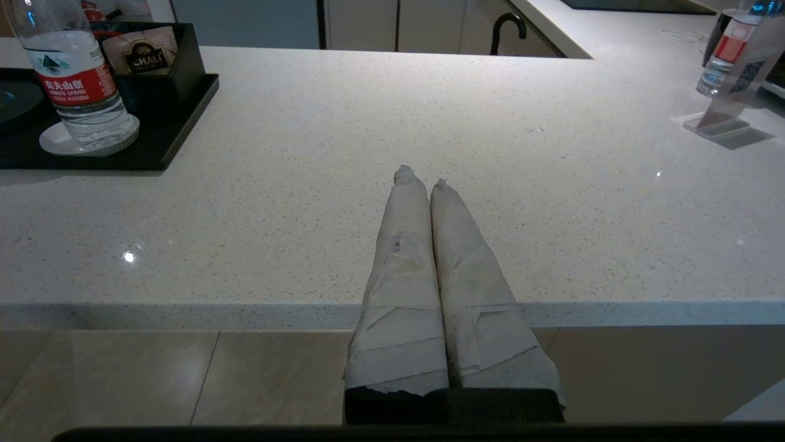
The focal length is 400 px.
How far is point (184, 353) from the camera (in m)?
1.212
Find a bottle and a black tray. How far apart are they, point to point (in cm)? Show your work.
Bottle: pixel (50, 25), depth ≈ 37.7 cm
Black tray: pixel (148, 155), depth ≈ 46.4 cm
Offset across the image ≈ 11.9 cm
Depth offset = 46.4 - 37.7 = 8.7 cm
Straight-line distance = sqrt(offset across the image^2 + depth offset^2) = sqrt(11.9^2 + 8.7^2) = 14.7 cm
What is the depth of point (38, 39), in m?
0.377
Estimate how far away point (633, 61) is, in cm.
79.8
